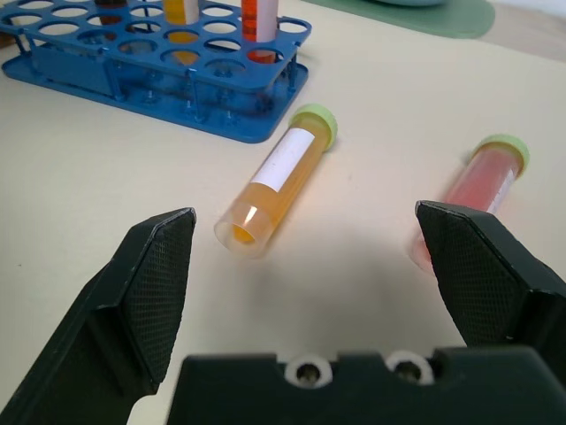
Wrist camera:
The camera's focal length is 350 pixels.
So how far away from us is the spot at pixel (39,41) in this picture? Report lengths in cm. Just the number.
26.9
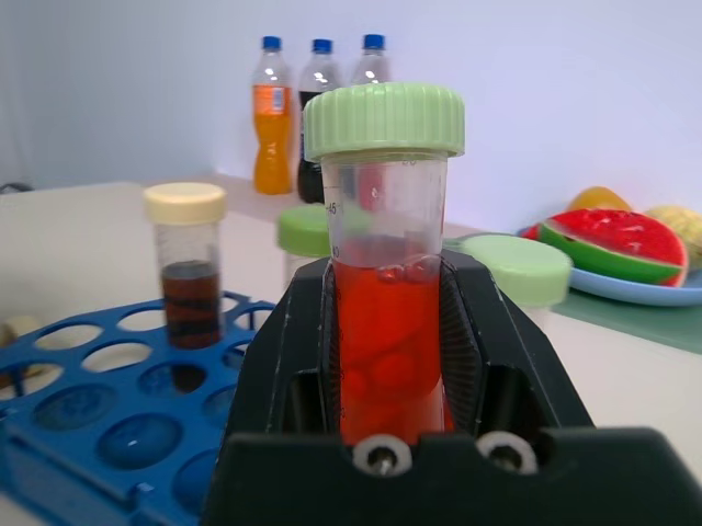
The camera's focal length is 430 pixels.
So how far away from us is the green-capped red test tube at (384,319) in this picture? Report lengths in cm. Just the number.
8.9
